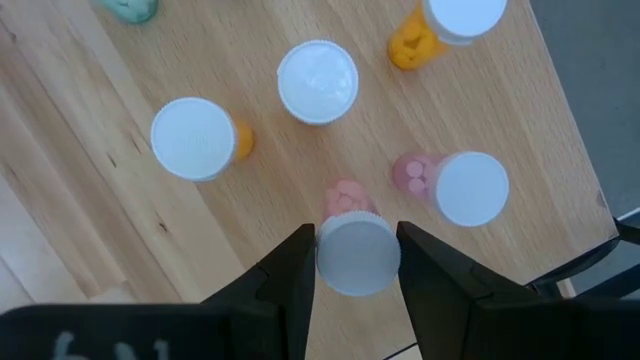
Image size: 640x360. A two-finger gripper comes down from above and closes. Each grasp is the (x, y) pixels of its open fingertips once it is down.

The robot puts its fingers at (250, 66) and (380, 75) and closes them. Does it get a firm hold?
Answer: Yes

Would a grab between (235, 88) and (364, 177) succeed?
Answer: No

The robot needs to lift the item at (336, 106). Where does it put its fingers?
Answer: [[232, 59], [393, 126]]

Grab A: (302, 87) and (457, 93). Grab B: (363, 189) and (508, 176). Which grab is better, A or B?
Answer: B

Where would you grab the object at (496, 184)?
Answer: [[418, 232], [455, 124]]

